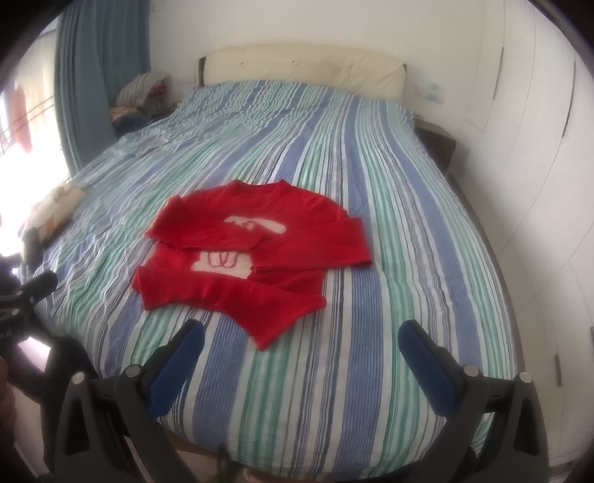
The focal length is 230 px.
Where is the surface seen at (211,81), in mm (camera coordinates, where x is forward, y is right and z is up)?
(1424, -732, 1465)

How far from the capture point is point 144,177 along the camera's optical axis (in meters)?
0.644

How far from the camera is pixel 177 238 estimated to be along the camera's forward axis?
442 mm

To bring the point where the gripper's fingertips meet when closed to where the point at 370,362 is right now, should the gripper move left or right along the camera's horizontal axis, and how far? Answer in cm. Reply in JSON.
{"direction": "right", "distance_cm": 10.5}

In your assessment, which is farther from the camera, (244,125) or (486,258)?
(244,125)

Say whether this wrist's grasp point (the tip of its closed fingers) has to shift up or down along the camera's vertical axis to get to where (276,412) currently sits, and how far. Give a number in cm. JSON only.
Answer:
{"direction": "down", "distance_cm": 17.0}

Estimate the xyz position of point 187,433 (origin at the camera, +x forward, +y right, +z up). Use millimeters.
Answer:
(214, -151, -241)

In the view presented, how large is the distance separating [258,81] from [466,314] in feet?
5.945

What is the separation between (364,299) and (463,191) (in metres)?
1.670

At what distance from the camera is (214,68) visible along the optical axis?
133.8cm

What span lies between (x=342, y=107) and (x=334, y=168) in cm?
87.7

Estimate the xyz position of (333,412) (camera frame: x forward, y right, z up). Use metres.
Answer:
(0.253, 0.047, -0.210)

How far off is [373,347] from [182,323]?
302 mm

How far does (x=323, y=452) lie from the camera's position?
215 mm

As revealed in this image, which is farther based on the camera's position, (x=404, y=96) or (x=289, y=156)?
(x=404, y=96)

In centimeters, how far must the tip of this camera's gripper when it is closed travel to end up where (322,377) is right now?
20.8

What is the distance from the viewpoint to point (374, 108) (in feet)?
3.905

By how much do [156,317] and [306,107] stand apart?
1381 millimetres

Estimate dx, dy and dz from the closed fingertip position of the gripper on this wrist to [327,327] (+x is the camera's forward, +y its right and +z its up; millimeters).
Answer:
(207, 44, -74)

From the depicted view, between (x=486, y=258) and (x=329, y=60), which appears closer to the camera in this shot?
(x=486, y=258)

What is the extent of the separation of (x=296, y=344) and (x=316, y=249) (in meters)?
0.182

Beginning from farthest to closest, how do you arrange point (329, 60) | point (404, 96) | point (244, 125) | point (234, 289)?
1. point (404, 96)
2. point (329, 60)
3. point (244, 125)
4. point (234, 289)

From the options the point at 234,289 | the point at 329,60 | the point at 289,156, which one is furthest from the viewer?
the point at 329,60

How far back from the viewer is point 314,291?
1.224 ft

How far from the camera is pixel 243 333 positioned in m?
0.322

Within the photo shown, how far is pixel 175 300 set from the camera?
0.345 m

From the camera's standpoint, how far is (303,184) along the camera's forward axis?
0.579 m
